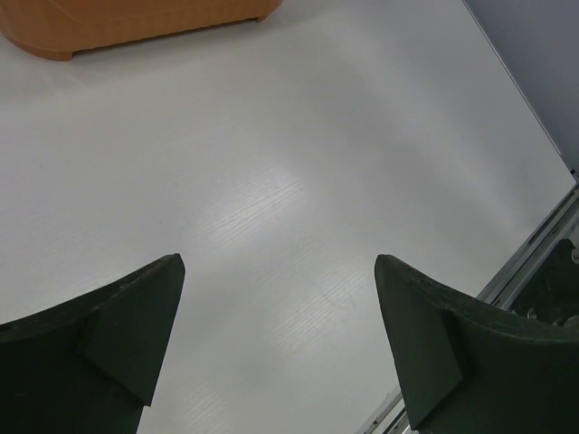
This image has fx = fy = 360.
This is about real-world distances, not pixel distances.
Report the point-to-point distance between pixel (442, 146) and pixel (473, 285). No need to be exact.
22 cm.

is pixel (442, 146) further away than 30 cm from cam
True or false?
True.

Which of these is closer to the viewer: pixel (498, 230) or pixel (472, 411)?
Pixel (472, 411).

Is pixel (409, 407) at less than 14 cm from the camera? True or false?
True.

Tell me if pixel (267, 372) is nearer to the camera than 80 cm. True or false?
True.

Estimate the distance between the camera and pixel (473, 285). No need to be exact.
52 cm.

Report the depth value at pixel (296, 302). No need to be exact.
41 cm.

